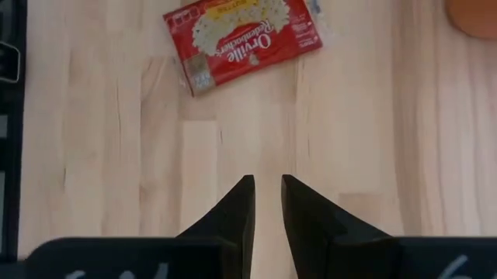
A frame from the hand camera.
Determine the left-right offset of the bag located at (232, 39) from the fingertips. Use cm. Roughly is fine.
Something like 3 cm left.
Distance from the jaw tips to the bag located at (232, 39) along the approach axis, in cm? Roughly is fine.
Approximately 22 cm.
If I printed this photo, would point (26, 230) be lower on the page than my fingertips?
Yes.
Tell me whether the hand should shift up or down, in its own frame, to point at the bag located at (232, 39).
You'd move up.
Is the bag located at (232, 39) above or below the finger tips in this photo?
In the photo, the bag located at (232, 39) is above the finger tips.
